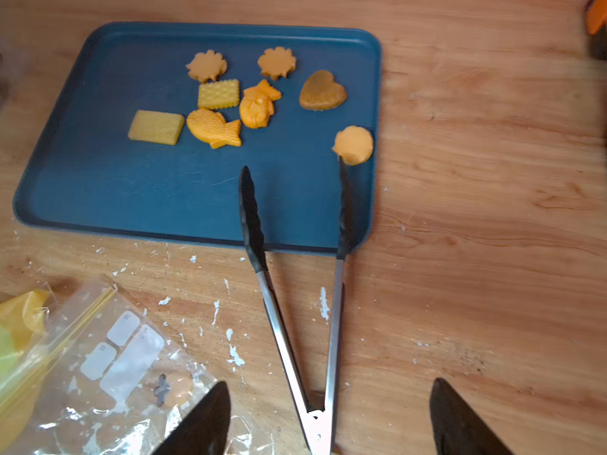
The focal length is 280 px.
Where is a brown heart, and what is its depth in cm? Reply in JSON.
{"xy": [322, 94], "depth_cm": 31.2}
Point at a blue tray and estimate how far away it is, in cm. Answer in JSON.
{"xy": [101, 183], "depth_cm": 30.7}
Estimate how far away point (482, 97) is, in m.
0.326
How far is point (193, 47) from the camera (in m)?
0.359
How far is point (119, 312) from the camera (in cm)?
26.8
